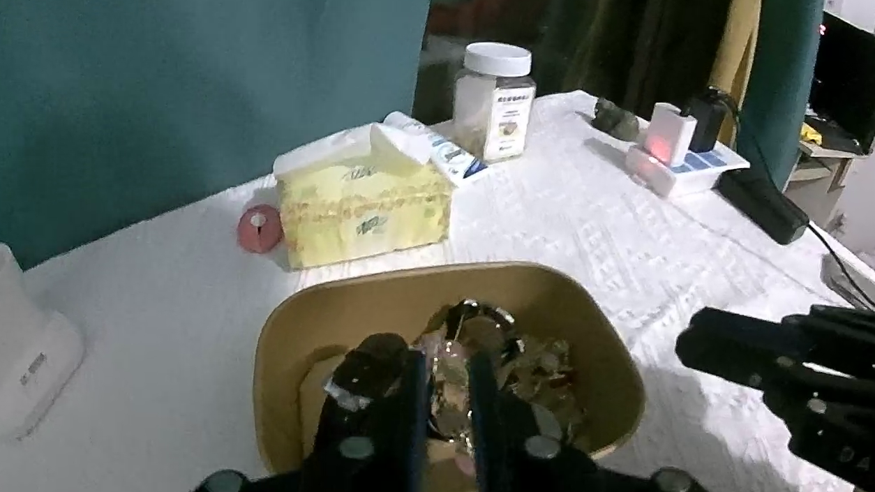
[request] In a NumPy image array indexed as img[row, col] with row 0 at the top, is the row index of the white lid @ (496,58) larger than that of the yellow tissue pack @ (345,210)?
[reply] No.
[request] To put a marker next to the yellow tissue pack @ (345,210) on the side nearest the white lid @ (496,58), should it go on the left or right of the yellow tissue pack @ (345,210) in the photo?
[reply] Right.
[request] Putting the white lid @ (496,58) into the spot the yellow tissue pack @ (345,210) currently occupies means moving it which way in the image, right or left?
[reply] Left.
